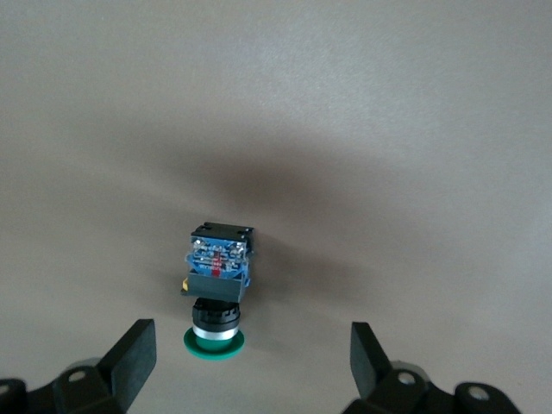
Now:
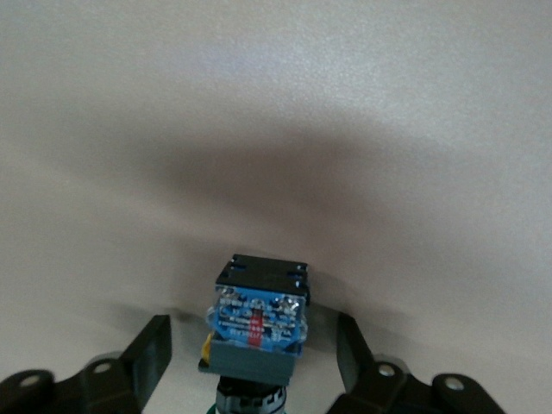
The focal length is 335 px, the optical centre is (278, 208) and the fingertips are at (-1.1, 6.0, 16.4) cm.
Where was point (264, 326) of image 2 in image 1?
[221, 262]
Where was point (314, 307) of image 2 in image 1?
[259, 257]
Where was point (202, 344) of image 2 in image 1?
[184, 279]
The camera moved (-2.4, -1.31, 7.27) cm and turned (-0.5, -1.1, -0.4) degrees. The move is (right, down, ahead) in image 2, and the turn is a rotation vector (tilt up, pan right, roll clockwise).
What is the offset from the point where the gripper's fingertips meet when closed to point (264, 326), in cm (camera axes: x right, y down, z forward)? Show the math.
Same point in image 1: (221, 262)
Lens distortion: small
With the camera's turn undone = (221, 262) rotated by (0.5, 1.1, 0.4) degrees = (227, 258)
Disparity in y = 258 − 326 = -68 px
Pixels from centre = 258 − 208 = 50 px
Depth = (focal length × move down − pixels from centre × move ahead) ÷ disparity = (335 × (-1.31) − 50 × 7.27) ÷ (-68) = (-438.85 − 363.5) ÷ (-68) = -802.35 ÷ (-68) = 11.8 cm
Right of the camera = (x − centre x) × depth ÷ focal length = (264 − 278) × 11.8 ÷ 335 = -0.5 cm
Down from the camera = (y − centre y) × depth ÷ focal length = (326 − 208) × 11.8 ÷ 335 = 4.2 cm
Offset = (right, down, depth) − fingertips = (-0.5, 4.2, 11.8) − (-1.1, 6.0, 16.4) = (0.6, -1.8, -4.6) cm
Would closing now pinch that exact spot? no
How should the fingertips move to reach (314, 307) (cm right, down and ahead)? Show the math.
Same point in image 1: (259, 257)
Lens distortion: small
With the camera's turn undone = (259, 257) rotated by (0.5, 1.1, 0.4) degrees = (265, 254)
Disparity in y = 254 − 307 = -53 px
Pixels from centre = 254 − 208 = 46 px
Depth = (focal length × move down − pixels from centre × move ahead) ÷ disparity = (335 × (-1.31) − 46 × 7.27) ÷ (-53) = (-438.85 − 334.42) ÷ (-53) = -773.27 ÷ (-53) = 14.6 cm
Right of the camera = (x − centre x) × depth ÷ focal length = (314 − 278) × 14.6 ÷ 335 = 1.6 cm
Down from the camera = (y − centre y) × depth ÷ focal length = (307 − 208) × 14.6 ÷ 335 = 4.3 cm
Offset = (right, down, depth) − fingertips = (1.6, 4.3, 14.6) − (-1.1, 6.0, 16.4) = (2.7, -1.7, -1.8) cm
Would closing now pinch that exact spot? maybe
